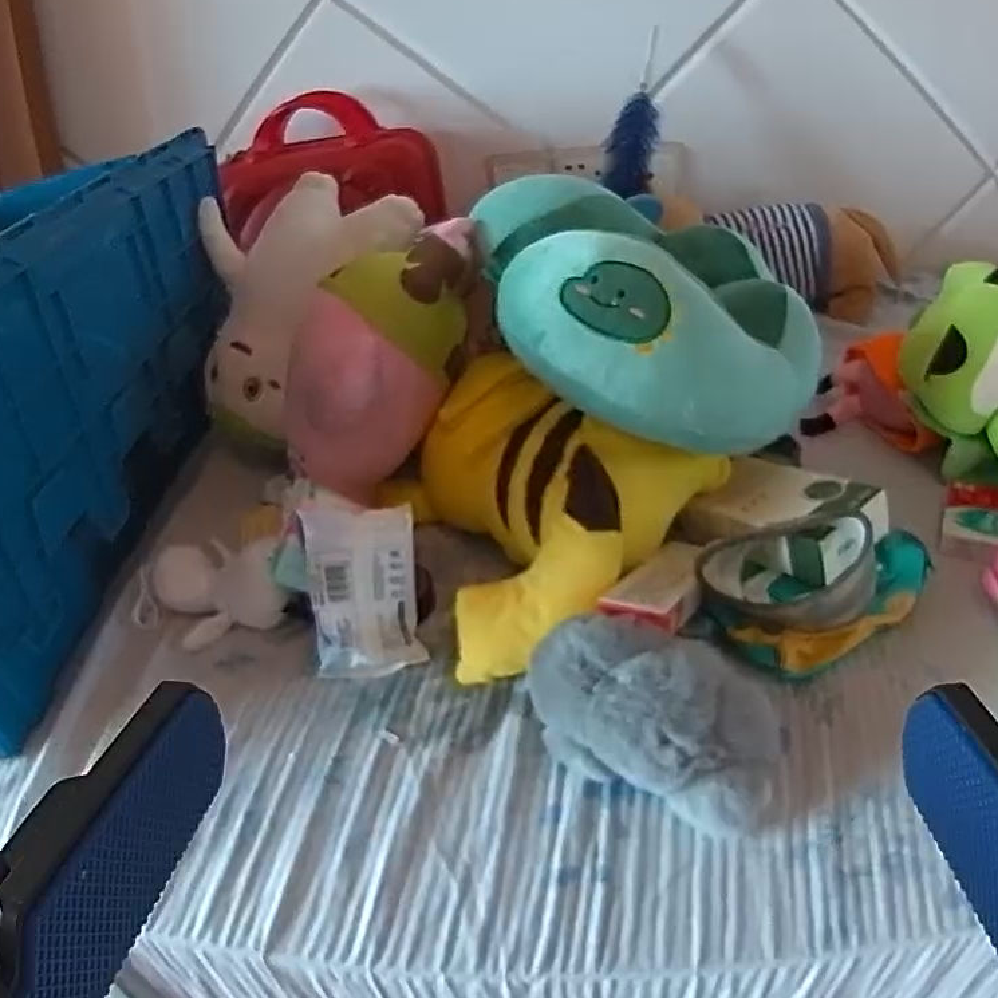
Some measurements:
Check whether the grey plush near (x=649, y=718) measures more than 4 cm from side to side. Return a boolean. true
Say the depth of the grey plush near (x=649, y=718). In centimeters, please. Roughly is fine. 38 cm
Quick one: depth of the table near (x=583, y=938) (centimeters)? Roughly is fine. 36 cm
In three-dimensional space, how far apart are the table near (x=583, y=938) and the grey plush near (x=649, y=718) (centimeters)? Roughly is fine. 12 cm
